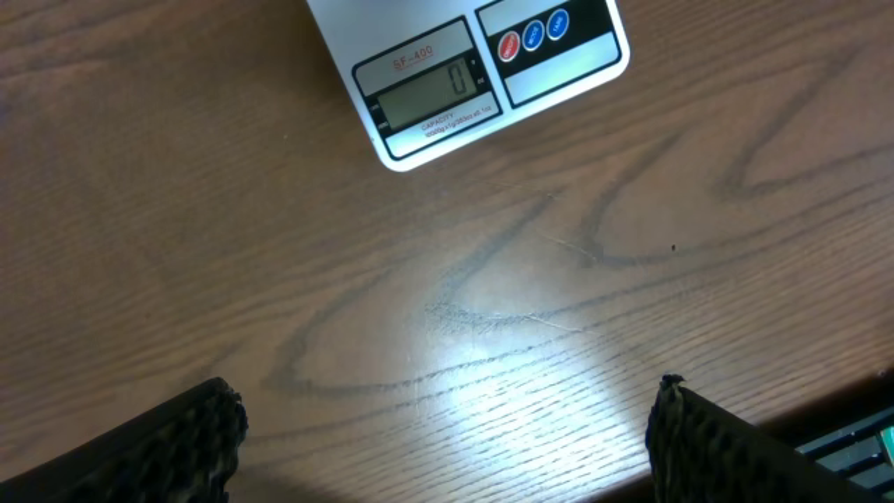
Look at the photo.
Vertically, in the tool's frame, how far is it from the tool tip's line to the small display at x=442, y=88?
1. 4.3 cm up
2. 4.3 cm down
1
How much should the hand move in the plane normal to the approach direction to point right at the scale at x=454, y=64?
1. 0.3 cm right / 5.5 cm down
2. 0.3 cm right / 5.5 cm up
2
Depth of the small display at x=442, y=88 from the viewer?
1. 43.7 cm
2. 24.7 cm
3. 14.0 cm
2
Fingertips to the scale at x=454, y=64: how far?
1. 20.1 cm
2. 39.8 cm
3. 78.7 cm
1
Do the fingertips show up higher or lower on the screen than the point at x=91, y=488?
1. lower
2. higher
2
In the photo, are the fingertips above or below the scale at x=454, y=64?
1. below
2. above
1
